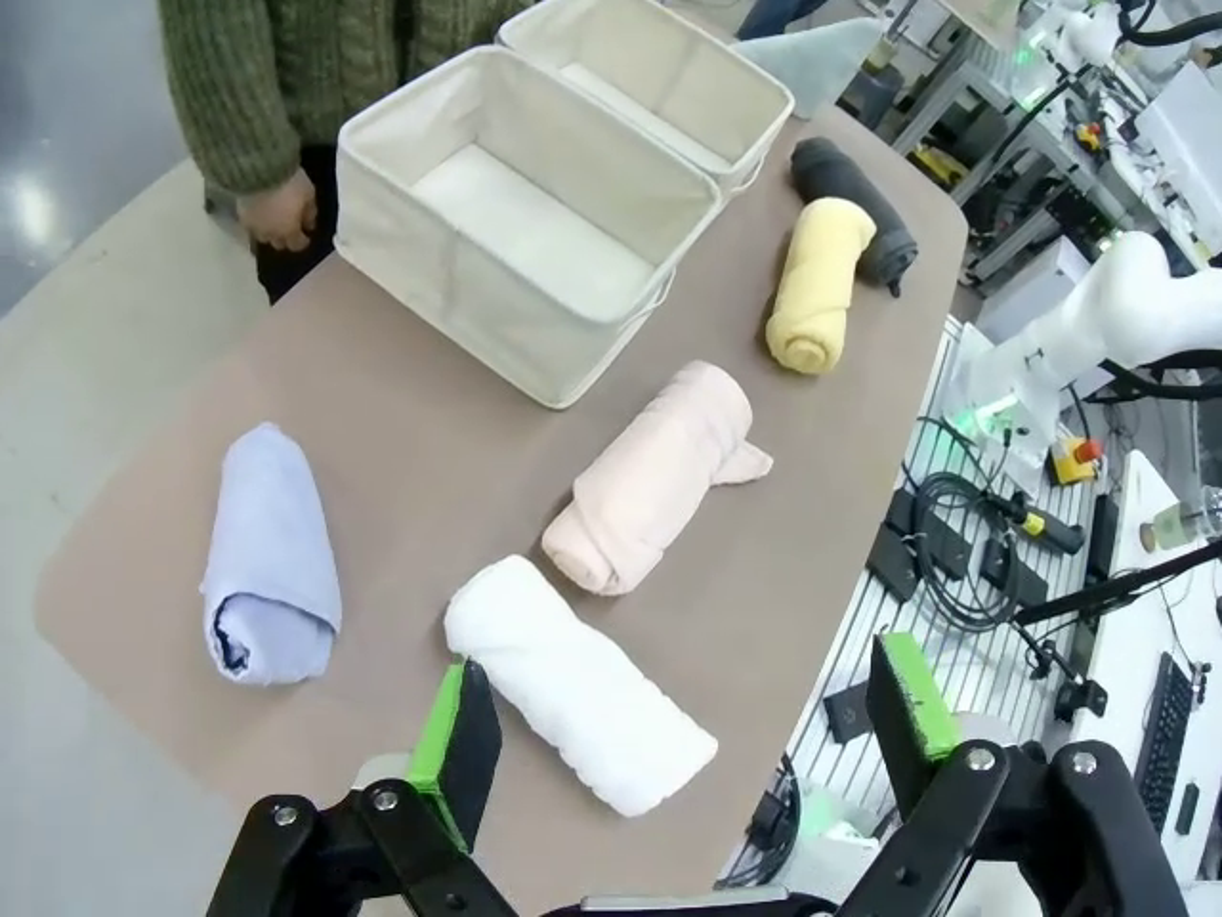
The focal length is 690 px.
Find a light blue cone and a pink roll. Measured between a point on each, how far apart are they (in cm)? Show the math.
Light blue cone: pixel (266, 553), depth ≈ 36.3 cm
Pink roll: pixel (652, 476), depth ≈ 53.1 cm
Difference across the image ≈ 23.4 cm
Depth difference = 53.1 − 36.3 = 16.8 cm
Total distance = √(difference across the image² + depth difference²) = √(23.4² + 16.8²) = 28.8 cm
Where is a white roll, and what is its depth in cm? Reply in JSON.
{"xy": [573, 688], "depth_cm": 45.7}
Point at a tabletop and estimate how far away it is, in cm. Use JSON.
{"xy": [440, 411], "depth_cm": 57.4}
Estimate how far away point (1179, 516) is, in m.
0.941
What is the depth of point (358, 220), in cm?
53.6
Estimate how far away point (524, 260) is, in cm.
64.9
